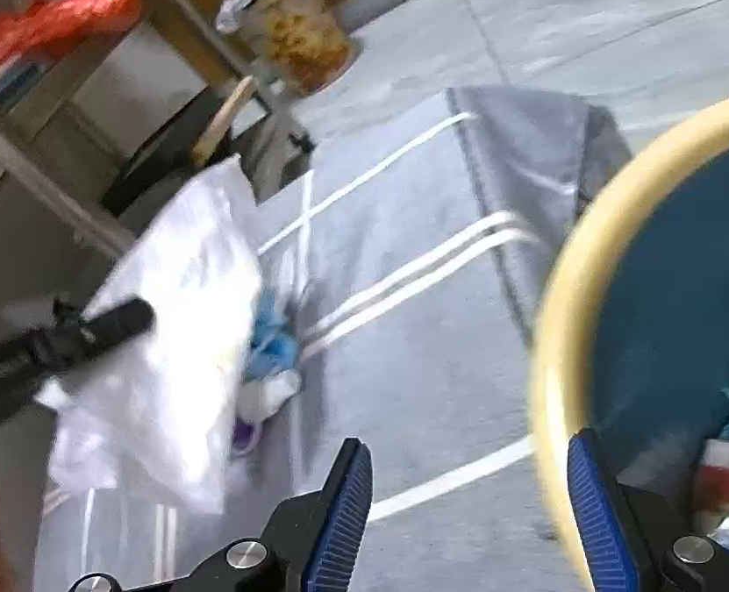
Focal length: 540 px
In camera coordinates, the point at column 189, row 461 has a depth of 0.225 m.
The 3D distance between the point at column 400, row 436 and the point at column 318, row 142 comes to 0.916 m.
The point at column 614, row 533 lies at roughly 0.074 m from the camera.
Depth comparison of the point at column 318, row 142 and the point at column 154, row 106: the farther is the point at column 154, row 106.
For the point at column 400, row 436 versus the point at column 397, row 213, the deeper object is the point at column 397, row 213.
As the crow flies, the point at column 154, row 106 to the point at column 475, row 180 is 1.227 m.
